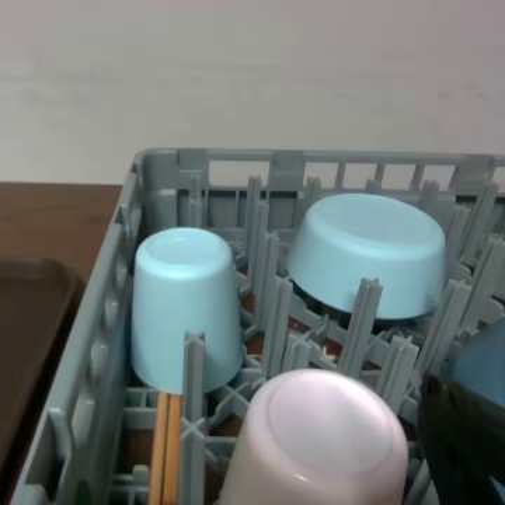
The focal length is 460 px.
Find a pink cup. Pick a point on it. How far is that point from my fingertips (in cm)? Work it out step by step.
Where the fingertips would meet: pixel (185, 417), depth ≈ 9.5 cm
Pink cup: pixel (324, 435), depth ≈ 15.6 cm
Ahead = object depth − fingertip depth = 15.6 − 9.5 = 6.1 cm
Right of the fingertips ≈ 4.8 cm
Down from the fingertips ≈ 2.9 cm
Total distance = √(ahead² + right² + down²) = √(6.1² + 4.8² + 2.9²) = 8.3 cm
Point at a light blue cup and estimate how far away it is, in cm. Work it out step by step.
Location: (184, 305)
Edge pixels: (132, 311), (239, 311)
Apparent size = 239 − 132 = 107 px
Physical size ≈ 6.4 cm
Distance from the camera = focal length × physical size ÷ apparent size = 460 × 6.4 ÷ 107 = 27.5 cm
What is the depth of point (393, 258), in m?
0.29
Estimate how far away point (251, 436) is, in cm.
15.8
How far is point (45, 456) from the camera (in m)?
0.17
